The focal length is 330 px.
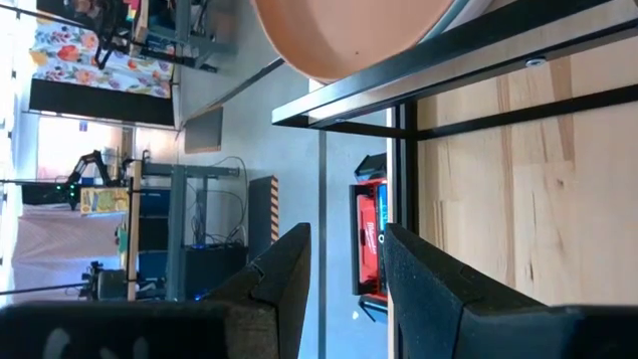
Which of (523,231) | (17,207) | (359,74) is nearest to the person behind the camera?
(359,74)

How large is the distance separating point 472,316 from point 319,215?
1.97m

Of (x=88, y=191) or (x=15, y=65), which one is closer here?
(x=88, y=191)

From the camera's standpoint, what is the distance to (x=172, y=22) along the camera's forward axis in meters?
3.20

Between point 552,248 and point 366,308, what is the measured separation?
33.78 inches

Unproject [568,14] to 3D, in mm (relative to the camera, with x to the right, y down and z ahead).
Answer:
(73, -48, 94)

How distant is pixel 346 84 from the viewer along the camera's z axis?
176 millimetres

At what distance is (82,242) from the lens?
319.3 cm

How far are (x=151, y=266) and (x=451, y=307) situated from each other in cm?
317.2

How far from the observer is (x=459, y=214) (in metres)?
0.31

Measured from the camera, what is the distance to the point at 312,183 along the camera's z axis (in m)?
2.09

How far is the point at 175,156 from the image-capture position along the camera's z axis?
503.1 centimetres

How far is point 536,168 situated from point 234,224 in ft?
9.99

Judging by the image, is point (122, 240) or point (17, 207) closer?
point (122, 240)

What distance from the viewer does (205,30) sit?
3666 mm

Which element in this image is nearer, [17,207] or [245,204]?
[245,204]

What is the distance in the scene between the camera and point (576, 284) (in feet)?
0.76

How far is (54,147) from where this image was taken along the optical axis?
4107 mm

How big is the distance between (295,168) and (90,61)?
157.73 inches

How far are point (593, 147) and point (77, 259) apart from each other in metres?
3.96

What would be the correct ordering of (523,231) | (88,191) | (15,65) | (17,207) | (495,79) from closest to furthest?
(523,231) → (495,79) → (88,191) → (17,207) → (15,65)

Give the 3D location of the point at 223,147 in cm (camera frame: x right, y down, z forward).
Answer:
(-100.9, -34.0, 345.2)

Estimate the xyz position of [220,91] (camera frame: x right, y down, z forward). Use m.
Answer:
(-1.093, -0.982, 3.621)
